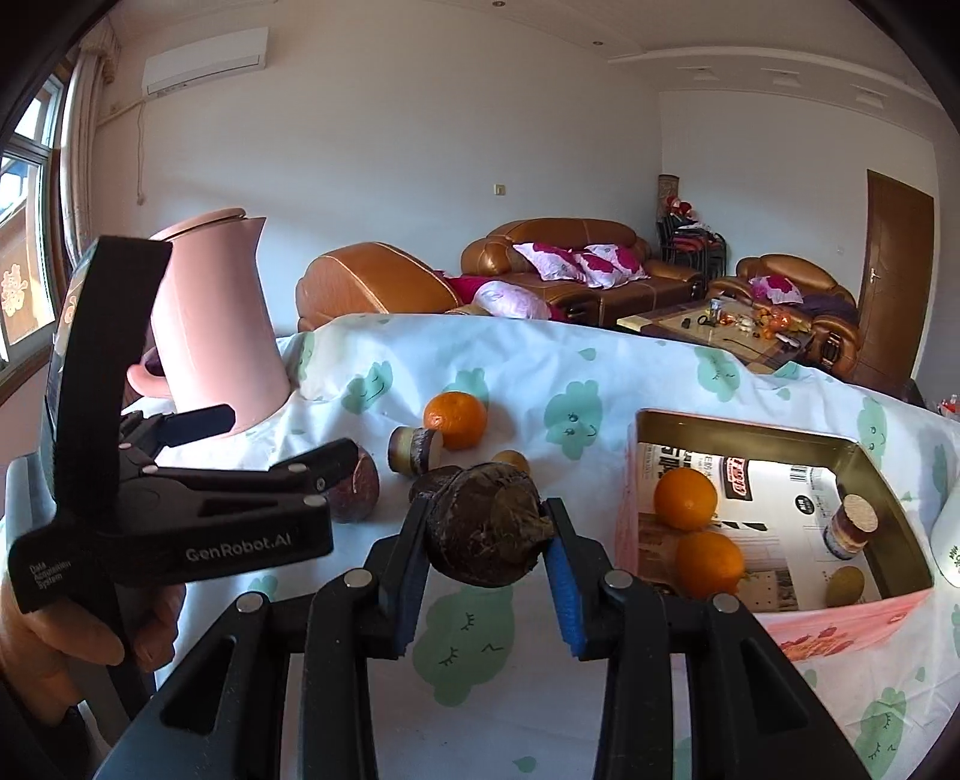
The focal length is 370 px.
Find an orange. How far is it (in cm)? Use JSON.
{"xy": [458, 415], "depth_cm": 26.5}
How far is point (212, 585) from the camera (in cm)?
15.7
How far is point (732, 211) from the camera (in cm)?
299.4
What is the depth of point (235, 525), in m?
0.086
